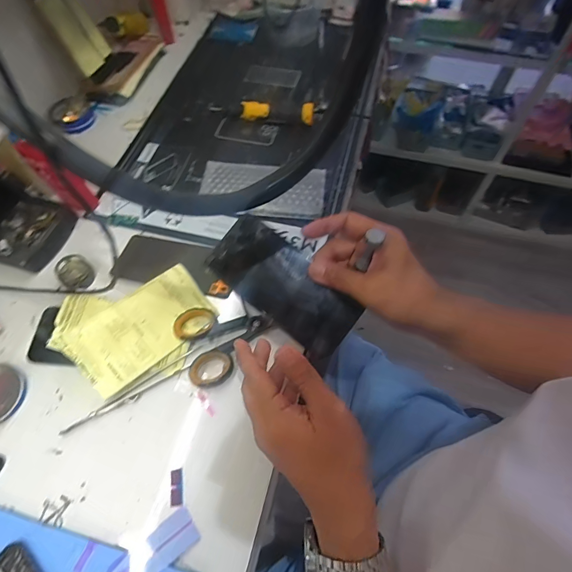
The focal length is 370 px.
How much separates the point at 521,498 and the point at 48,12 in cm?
80.1

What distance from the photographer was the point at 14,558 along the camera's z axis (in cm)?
31.1

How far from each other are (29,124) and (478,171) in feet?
4.50

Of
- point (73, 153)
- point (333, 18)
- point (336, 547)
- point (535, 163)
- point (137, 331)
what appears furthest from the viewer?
point (535, 163)

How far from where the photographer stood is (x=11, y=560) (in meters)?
0.31

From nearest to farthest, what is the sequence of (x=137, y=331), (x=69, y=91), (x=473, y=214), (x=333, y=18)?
(x=137, y=331) < (x=69, y=91) < (x=333, y=18) < (x=473, y=214)

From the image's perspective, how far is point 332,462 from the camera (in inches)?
10.58

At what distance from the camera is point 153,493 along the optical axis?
13.70 inches

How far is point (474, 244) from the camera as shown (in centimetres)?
147.4

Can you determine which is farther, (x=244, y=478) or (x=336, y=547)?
(x=244, y=478)

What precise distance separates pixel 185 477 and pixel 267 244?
23.7 cm

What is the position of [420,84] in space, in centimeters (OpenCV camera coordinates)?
(46.3, -69.6, 128.8)

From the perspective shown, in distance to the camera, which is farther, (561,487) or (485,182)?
(485,182)

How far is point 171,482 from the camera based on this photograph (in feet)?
1.15

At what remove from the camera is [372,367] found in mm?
574

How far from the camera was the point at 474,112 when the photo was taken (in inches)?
52.21

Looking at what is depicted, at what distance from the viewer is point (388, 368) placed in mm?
589

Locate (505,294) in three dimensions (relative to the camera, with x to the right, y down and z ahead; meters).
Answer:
(0.881, 0.033, 1.499)

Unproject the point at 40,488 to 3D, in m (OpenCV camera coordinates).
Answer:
(-0.231, 0.191, 0.352)

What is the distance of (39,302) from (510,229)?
1564 mm

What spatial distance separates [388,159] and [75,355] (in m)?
1.17

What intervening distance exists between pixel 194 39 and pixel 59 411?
2.417ft

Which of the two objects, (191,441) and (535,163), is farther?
(535,163)
